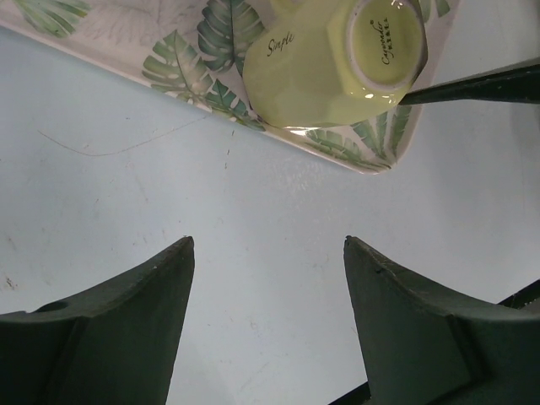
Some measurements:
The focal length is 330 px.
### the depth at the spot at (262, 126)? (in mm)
259 millimetres

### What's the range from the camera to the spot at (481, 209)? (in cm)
37.0 centimetres

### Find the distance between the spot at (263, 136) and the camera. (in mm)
268 millimetres

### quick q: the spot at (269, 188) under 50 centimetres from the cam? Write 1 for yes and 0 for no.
1

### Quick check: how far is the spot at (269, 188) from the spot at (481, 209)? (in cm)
25.7 centimetres

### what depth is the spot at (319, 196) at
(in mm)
294 millimetres

